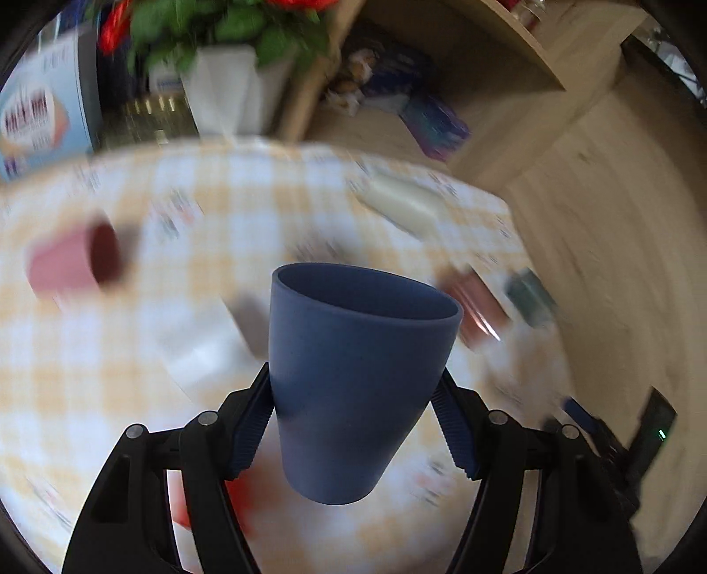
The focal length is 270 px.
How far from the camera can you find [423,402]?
91 mm

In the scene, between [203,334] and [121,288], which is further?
[121,288]

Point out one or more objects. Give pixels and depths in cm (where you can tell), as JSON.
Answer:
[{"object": "dark blue cup", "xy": [354, 380], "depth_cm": 7.6}, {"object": "pink cup", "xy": [73, 265]}]

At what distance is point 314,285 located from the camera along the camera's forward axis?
0.115 m

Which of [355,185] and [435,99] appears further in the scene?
[435,99]

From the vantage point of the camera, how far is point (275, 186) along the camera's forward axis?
1.045 ft

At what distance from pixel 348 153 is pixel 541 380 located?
523 millimetres

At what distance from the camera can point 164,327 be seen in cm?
20.5

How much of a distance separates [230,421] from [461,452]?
7.5 centimetres

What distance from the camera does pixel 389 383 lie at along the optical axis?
77 millimetres

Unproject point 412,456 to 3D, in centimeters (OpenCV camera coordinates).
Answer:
(6.5, 17.6, 25.0)

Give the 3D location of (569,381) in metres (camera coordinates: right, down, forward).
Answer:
(0.497, 0.201, 0.447)

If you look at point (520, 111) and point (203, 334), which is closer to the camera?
point (203, 334)

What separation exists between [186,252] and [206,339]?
12.3 cm

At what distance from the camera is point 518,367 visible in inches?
14.88

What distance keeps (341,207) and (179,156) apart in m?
0.239

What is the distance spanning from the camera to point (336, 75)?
41.1 centimetres

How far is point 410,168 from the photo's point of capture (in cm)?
46.6
